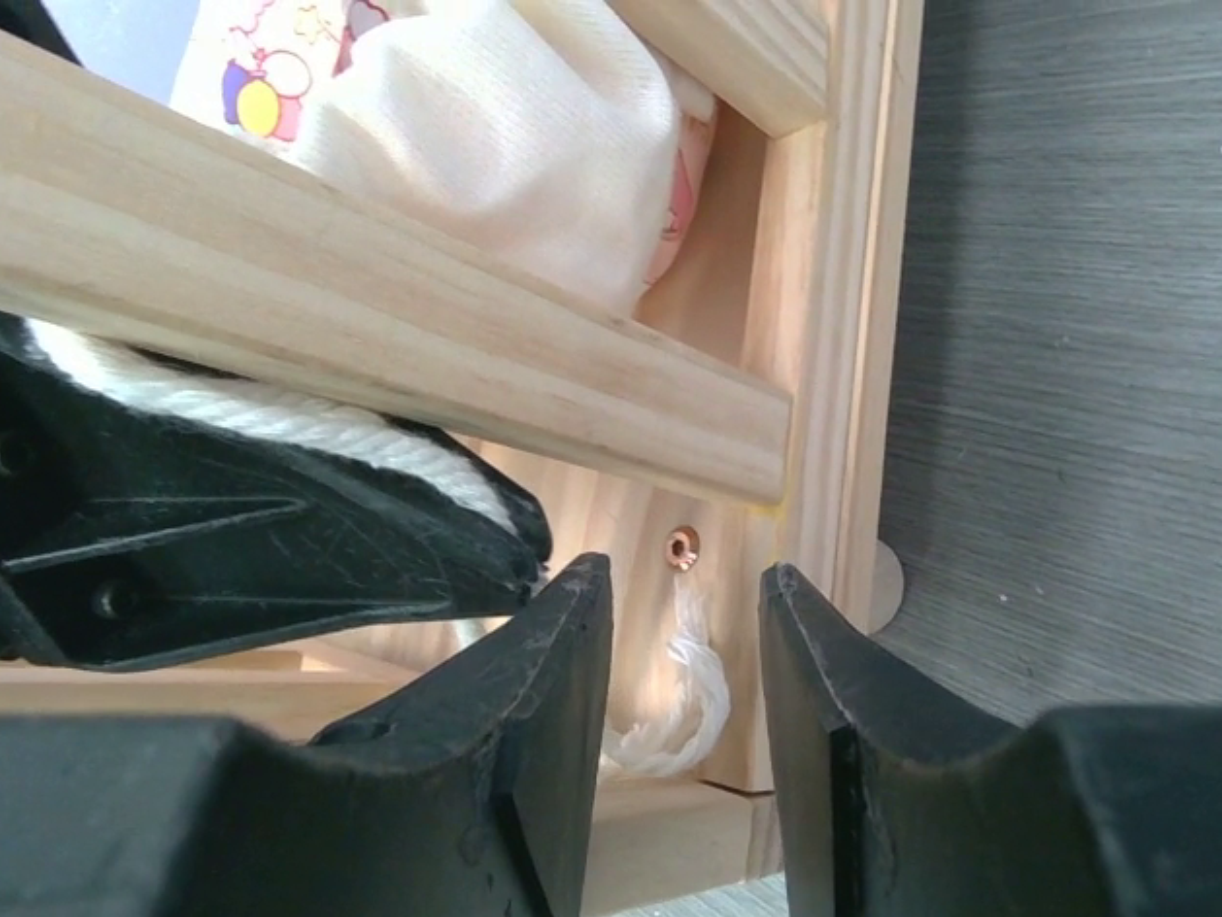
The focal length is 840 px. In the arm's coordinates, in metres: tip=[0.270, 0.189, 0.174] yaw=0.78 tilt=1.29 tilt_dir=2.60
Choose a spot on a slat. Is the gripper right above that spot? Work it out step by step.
Slat: at (88, 214)
Where the gripper would land: (1014, 656)
Offset right in the picture ≈ -0.003 m
Offset up in the picture ≈ 0.025 m
Picture right, in the arm's axes = (cos(yaw), sin(yaw)) = (cos(0.78), sin(0.78)) = (0.711, 0.703)
Picture up, in the arm's axes = (-sin(yaw), cos(yaw)) = (-0.703, 0.711)
Move = offset right × picture right + offset up × picture up = -0.003 × (0.711, 0.703) + 0.025 × (-0.703, 0.711) = (-0.020, 0.016) m
Target = tip + move = (0.270, 0.189) + (-0.020, 0.016) = (0.250, 0.205) m
Length of the move = √((-0.020)² + 0.016²) = 0.026 m
Lined up (within 0.02 m)? 0.026 ≥ 0.02, so no
